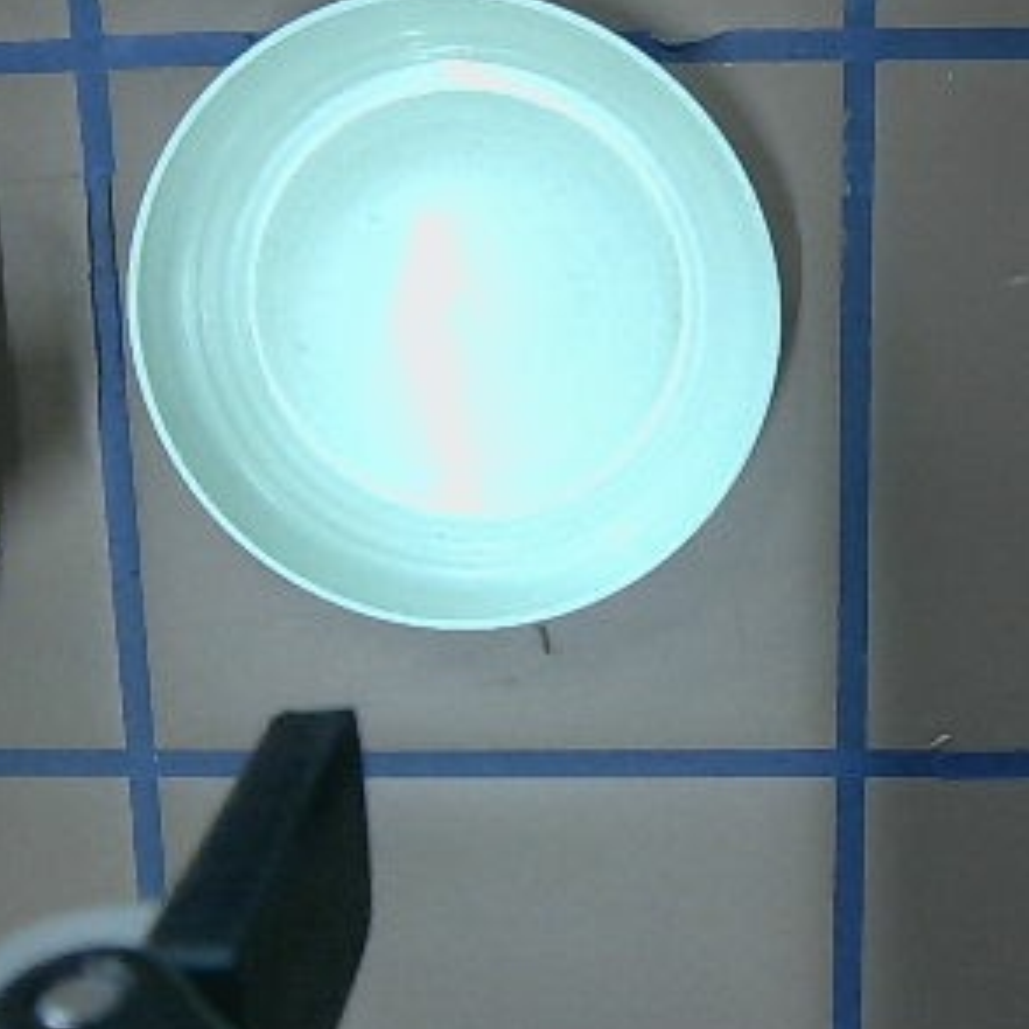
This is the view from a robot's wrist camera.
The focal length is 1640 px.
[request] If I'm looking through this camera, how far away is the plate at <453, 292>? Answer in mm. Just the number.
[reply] 512
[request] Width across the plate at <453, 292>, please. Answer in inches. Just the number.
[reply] 7.8
